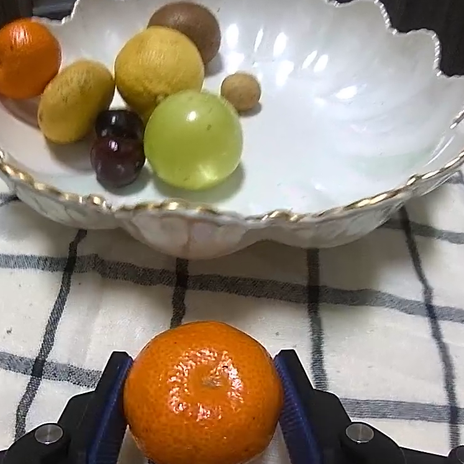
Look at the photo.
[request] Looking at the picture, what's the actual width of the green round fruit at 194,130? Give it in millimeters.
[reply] The green round fruit at 194,130: about 46 mm.
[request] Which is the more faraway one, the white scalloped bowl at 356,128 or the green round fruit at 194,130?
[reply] My answer is the white scalloped bowl.
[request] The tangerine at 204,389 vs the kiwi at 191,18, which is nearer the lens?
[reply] The tangerine, by the look of it.
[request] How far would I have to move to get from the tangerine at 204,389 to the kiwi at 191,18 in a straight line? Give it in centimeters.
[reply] Close to 24.6 cm.
